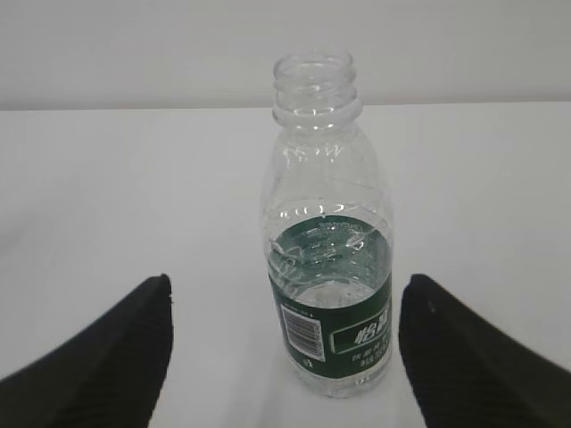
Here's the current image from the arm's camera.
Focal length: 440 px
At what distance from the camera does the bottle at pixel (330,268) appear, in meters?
0.182

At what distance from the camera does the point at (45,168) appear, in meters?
0.466

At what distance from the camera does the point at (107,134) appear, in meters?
0.519

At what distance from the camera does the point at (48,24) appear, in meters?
0.523

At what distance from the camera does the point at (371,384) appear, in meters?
0.230

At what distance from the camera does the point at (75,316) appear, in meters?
0.296

